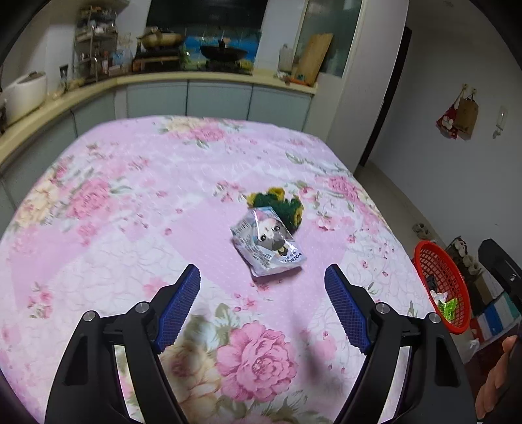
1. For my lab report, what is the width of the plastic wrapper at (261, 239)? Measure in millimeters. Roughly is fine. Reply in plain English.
That'd be about 52 mm.
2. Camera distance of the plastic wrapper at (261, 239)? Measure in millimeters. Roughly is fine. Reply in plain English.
Maybe 187 mm.
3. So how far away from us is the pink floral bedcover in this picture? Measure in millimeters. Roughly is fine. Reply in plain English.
232 mm or so.
